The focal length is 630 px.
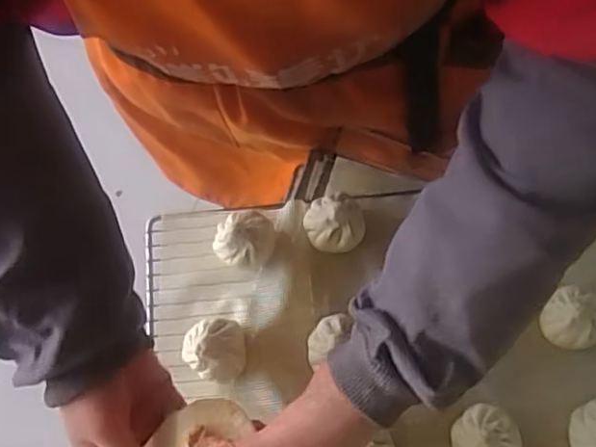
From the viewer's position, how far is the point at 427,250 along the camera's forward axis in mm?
351

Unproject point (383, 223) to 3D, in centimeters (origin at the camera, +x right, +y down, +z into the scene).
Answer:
(8.2, 0.0, 59.6)

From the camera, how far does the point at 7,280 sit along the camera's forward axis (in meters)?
0.397

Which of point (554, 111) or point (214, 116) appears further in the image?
point (214, 116)

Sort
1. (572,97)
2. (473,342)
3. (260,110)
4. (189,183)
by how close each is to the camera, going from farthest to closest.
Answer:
(189,183) > (260,110) > (473,342) > (572,97)

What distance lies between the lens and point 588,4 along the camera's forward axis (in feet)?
0.889

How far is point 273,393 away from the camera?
0.534 m

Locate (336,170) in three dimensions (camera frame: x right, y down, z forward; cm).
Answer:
(3.9, -5.3, 62.5)

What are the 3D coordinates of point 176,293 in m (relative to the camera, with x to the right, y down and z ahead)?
(-0.109, 0.063, 0.571)

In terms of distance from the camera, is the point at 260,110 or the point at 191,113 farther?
the point at 191,113

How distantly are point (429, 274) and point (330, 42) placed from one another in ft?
0.460

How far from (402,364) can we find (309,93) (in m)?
0.235

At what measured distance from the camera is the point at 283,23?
31.2cm

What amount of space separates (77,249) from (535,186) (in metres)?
0.287

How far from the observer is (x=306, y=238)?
1.892ft

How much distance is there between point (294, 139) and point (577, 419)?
0.337m

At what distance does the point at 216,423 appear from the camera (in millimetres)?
415

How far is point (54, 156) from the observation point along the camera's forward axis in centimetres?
42.4

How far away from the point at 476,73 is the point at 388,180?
0.136m

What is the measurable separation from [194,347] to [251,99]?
0.684ft

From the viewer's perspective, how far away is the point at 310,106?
0.507 m

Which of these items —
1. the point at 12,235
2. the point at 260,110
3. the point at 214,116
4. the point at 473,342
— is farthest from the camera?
the point at 214,116

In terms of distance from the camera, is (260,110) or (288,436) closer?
(288,436)
